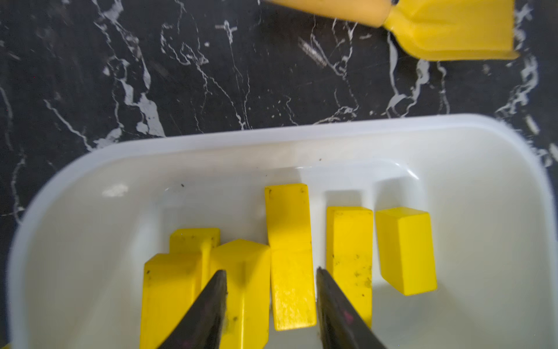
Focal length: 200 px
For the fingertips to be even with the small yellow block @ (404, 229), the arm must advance 37 mm.
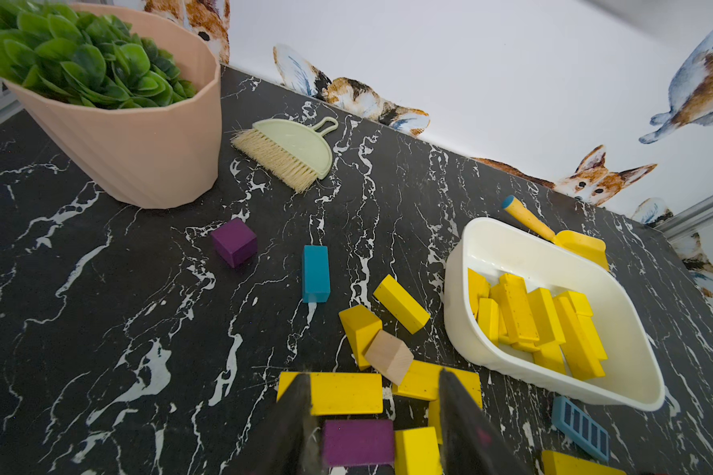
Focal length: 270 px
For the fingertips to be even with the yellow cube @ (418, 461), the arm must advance 50 mm.
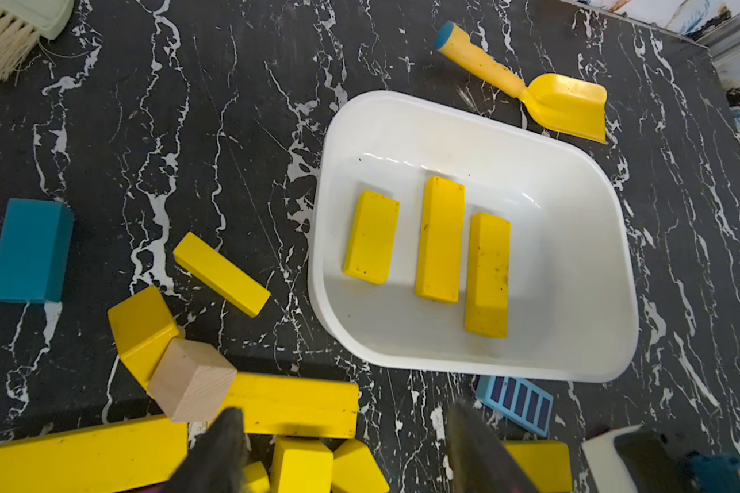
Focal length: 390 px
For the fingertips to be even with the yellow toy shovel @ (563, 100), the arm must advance 333 mm.
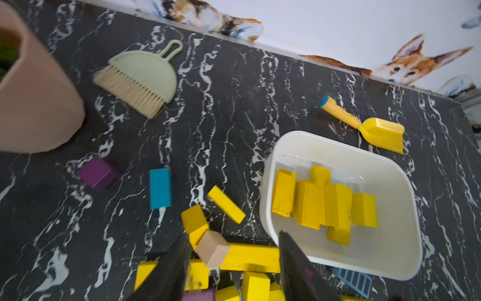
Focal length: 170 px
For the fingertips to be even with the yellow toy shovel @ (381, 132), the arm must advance 270 mm.
